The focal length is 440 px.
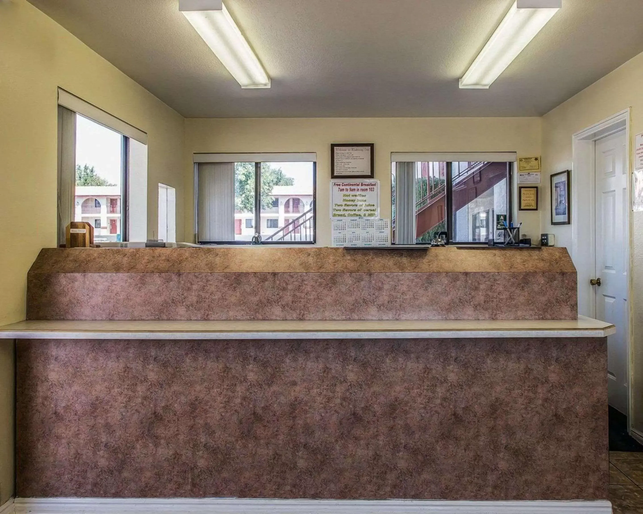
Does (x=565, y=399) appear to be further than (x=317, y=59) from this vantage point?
No

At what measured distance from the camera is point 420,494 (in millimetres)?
2137

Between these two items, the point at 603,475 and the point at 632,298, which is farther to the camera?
the point at 632,298

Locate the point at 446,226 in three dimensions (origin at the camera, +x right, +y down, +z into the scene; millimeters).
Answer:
(1403, -344, 4910)

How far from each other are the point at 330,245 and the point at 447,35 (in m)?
2.65

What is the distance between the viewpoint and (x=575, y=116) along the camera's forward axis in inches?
155

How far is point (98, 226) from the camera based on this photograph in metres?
3.38

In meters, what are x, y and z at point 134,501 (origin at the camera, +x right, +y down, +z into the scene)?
(-0.92, 1.21, 2.16)

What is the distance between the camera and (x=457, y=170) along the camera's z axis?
4852 millimetres

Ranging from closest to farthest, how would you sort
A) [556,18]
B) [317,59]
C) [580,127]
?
[556,18]
[317,59]
[580,127]

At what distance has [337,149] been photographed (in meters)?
4.74

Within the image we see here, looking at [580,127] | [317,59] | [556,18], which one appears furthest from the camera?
[580,127]

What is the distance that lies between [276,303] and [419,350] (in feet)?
2.44

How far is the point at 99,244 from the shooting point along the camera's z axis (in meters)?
2.77

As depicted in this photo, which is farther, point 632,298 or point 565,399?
point 632,298

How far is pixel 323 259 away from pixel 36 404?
1.61m

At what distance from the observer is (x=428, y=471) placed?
213cm

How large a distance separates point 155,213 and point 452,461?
3.15 m

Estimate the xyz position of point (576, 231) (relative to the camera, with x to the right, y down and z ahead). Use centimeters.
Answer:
(229, -23, 393)

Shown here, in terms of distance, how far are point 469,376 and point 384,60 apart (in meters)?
2.24

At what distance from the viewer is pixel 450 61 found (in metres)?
3.15

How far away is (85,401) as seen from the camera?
85.2 inches

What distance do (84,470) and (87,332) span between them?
2.55 feet
